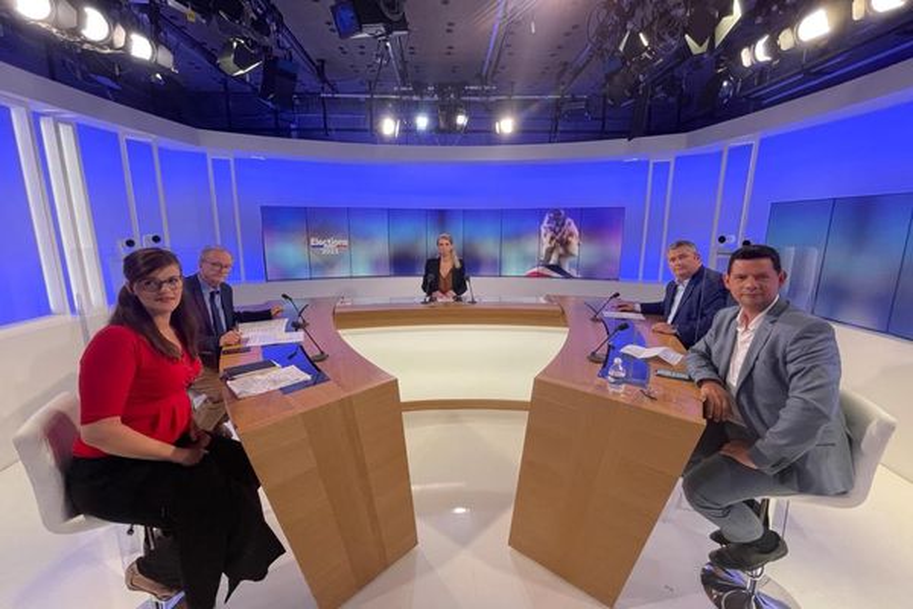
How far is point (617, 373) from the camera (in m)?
1.721
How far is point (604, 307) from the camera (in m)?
3.230
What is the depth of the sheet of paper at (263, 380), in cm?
170.6
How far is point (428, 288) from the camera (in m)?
4.070
